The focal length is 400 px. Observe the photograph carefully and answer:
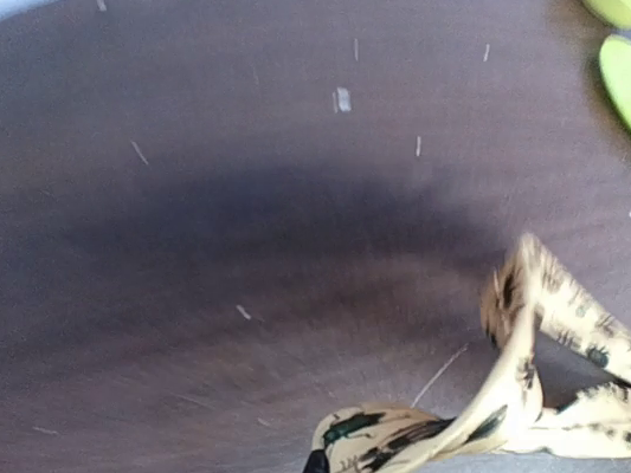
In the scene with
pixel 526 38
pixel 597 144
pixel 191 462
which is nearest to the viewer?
pixel 191 462

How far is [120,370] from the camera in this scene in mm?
184

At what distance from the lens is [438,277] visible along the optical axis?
0.221 m

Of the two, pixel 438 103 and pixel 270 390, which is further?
pixel 438 103

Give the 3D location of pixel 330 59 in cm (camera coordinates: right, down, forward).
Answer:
(0.9, -12.2, 25.7)

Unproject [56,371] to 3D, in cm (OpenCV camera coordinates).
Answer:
(-14.3, 7.1, 17.8)

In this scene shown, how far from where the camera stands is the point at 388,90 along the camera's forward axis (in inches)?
10.04

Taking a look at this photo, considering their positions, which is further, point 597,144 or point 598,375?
point 597,144

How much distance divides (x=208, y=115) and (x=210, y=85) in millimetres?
24

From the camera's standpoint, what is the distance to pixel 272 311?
0.668 feet

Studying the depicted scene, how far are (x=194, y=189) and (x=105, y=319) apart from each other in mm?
87

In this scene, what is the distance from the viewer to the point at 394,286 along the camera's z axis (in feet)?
0.709

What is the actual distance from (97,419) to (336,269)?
0.155 m

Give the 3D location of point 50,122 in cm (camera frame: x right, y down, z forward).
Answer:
(-17.6, -7.8, 21.8)

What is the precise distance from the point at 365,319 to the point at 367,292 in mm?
15

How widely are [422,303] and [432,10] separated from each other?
0.801 ft

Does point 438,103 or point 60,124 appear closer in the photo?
point 60,124

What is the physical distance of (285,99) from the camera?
0.242 m

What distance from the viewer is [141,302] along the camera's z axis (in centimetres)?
19.6

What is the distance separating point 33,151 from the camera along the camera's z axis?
211mm

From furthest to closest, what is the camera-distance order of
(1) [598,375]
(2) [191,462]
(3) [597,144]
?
(3) [597,144], (1) [598,375], (2) [191,462]

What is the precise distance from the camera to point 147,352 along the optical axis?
0.189 m

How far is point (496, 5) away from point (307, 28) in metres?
0.195
